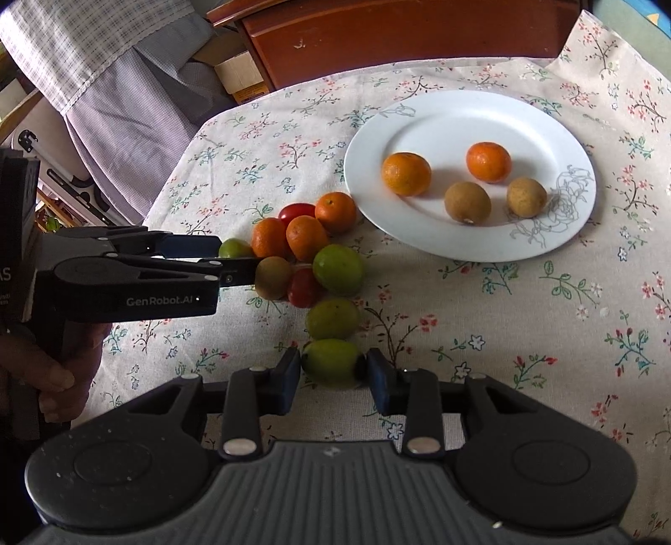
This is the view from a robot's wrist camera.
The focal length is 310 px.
In terms of distance from the camera, does the spot at pixel (x=326, y=120) exceed the spot at pixel (x=445, y=327)?
[A] Yes
[B] No
Answer: A
Which one is farther, camera-wise: the spot at pixel (x=129, y=187) or the spot at pixel (x=297, y=105)?
[A] the spot at pixel (x=129, y=187)
[B] the spot at pixel (x=297, y=105)
Answer: A
Let me check the distance from the spot at pixel (x=353, y=41) to the spot at pixel (x=297, y=105).
[A] 179 mm
[B] 114 mm
Answer: B
Need depth of the spot at pixel (x=353, y=41) from the camera.
[A] 303 mm
[B] 658 mm
Answer: A
How much distance lies between the spot at pixel (x=388, y=461) and the spot at pixel (x=404, y=28), point to point?
[A] 112 mm
[B] 789 mm
[C] 412 mm
[D] 215 mm
Answer: C
distance camera the spot at pixel (x=404, y=28)
[A] 139 mm
[B] 274 mm
[C] 195 mm
[D] 386 mm
Answer: B
The spot at pixel (x=388, y=461): more than 100 mm from the lens or not?
[A] No
[B] Yes
Answer: A
